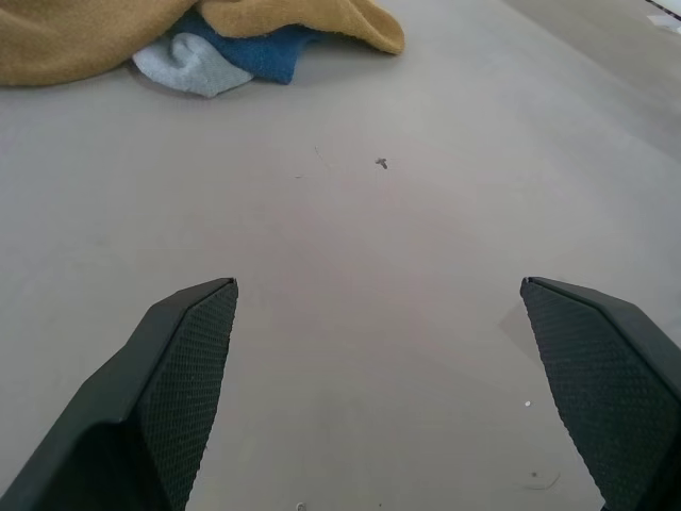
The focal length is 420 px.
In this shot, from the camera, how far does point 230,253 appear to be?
0.184 metres

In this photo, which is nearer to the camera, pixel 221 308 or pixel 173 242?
pixel 221 308

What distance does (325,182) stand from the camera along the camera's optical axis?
0.733 feet

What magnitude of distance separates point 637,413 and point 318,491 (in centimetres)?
8.9

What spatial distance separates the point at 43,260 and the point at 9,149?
0.070 meters

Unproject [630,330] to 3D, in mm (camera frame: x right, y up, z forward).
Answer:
(48, -12, 68)

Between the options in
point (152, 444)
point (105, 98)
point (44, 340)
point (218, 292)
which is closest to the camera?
point (152, 444)

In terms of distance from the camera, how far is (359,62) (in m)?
0.304

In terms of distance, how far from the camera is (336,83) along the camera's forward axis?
0.926 ft

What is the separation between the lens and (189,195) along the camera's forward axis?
19.9cm

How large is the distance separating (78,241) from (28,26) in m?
0.141

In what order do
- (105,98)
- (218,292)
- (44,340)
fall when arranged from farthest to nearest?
1. (105,98)
2. (44,340)
3. (218,292)

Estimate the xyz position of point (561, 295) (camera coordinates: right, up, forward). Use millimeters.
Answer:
(45, -7, 84)

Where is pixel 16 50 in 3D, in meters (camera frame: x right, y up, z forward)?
(-0.168, 0.108, 0.214)

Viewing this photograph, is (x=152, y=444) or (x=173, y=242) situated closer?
(x=152, y=444)

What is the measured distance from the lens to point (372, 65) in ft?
1.005

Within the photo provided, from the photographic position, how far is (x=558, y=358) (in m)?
0.088

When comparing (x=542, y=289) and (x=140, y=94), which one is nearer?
(x=542, y=289)

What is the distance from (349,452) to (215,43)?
233mm

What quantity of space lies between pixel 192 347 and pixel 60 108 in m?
0.208

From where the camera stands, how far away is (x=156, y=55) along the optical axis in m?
0.240

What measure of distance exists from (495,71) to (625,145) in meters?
0.116

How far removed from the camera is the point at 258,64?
9.70 inches
